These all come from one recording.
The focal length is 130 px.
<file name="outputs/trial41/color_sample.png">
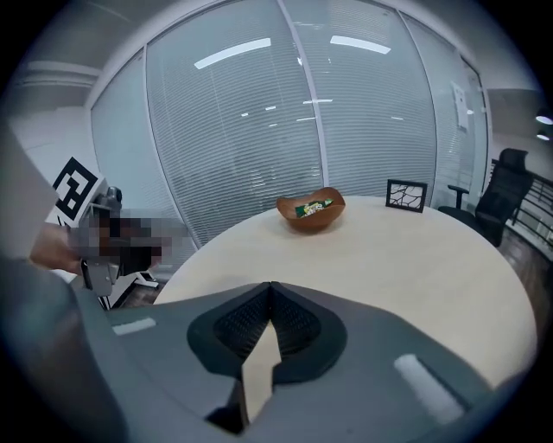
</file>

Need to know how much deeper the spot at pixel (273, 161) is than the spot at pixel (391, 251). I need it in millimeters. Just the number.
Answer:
485
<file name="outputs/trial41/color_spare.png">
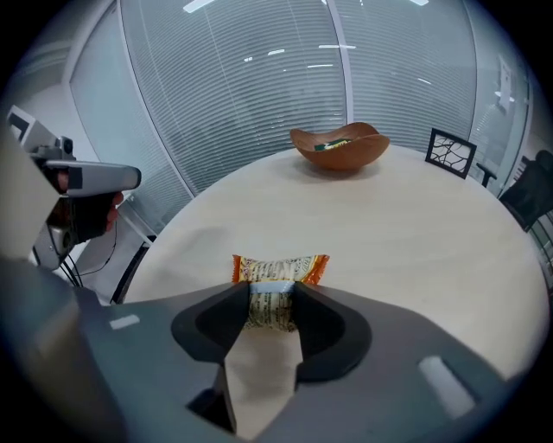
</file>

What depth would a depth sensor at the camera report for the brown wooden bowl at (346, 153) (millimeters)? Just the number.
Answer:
202
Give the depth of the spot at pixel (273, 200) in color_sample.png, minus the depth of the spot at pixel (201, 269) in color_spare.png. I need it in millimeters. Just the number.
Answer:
670
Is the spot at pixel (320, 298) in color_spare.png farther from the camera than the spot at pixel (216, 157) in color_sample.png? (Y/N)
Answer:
N
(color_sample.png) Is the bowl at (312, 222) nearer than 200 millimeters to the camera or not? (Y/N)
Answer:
N
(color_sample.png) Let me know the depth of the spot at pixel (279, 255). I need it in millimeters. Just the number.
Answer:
341
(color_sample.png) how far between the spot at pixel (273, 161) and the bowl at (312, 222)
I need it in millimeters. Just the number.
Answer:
529
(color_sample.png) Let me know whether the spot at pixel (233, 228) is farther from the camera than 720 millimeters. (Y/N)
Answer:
N
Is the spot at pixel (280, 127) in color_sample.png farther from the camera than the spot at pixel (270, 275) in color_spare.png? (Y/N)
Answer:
Y
